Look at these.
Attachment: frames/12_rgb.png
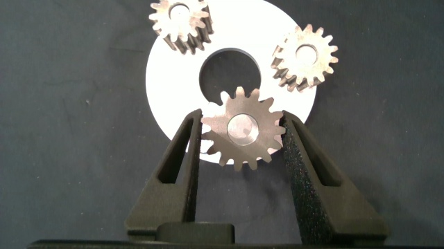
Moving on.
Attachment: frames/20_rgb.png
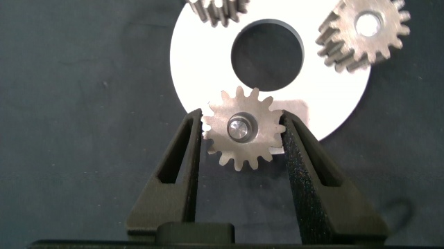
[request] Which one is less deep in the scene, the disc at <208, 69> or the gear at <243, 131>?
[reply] The closer one is the gear.
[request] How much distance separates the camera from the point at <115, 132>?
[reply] I'd estimate 17.6 cm.
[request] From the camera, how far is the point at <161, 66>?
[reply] Its depth is about 17.1 cm.
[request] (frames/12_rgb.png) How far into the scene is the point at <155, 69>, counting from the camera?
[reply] Somewhere near 18.4 cm.
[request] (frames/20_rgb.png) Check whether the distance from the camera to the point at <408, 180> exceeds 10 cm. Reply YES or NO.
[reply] YES
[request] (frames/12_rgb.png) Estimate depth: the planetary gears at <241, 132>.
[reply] The depth is 11.4 cm.
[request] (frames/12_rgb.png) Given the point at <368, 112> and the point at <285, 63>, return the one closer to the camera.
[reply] That's the point at <285, 63>.
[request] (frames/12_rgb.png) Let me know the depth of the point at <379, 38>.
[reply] I'd say 18.8 cm.
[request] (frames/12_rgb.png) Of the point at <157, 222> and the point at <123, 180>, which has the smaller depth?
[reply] Should be the point at <157, 222>.
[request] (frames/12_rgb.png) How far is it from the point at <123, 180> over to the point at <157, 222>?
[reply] That's roughly 14.5 cm.
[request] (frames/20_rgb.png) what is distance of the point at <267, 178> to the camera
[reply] 16.8 cm from the camera.
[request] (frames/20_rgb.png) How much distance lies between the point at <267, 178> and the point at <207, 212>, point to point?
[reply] That's roughly 5.3 cm.
